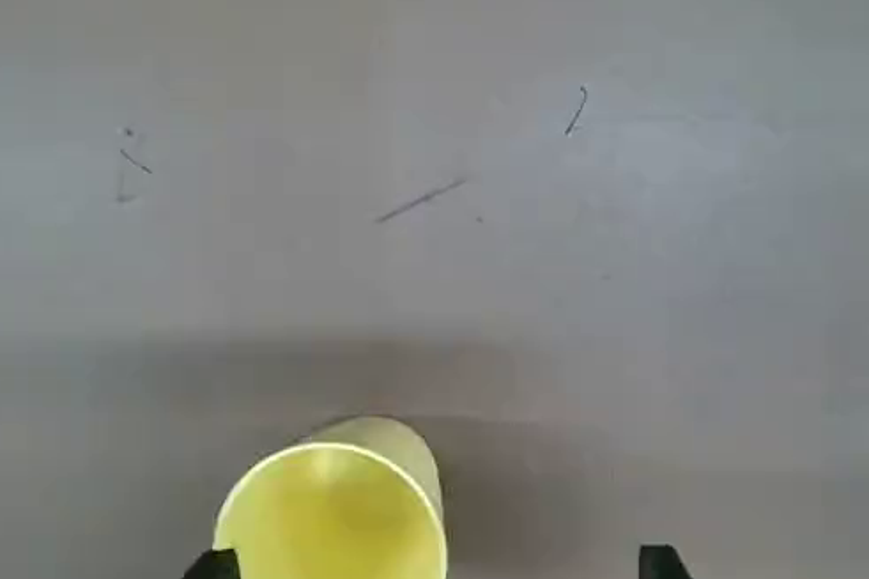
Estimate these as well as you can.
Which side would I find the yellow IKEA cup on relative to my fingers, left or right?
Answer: left
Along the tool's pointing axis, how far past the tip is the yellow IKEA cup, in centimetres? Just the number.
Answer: 12.7
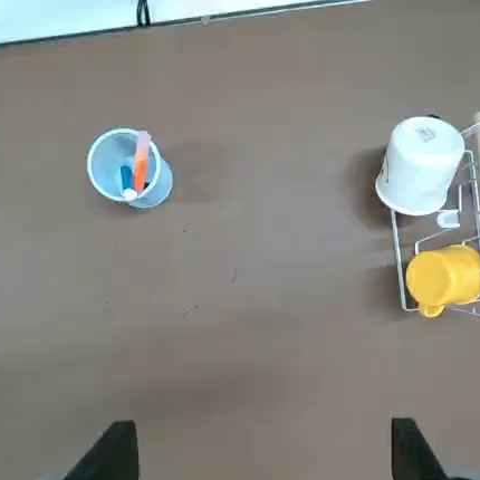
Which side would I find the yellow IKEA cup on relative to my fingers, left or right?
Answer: right
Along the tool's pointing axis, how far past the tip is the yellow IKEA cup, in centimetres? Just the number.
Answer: 33.7
